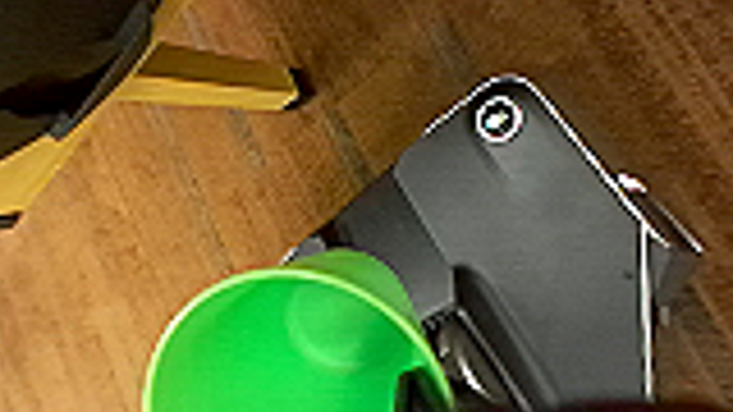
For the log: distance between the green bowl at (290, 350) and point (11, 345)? 241.9 cm
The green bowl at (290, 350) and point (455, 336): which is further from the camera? point (455, 336)
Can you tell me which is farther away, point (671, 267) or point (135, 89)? point (135, 89)
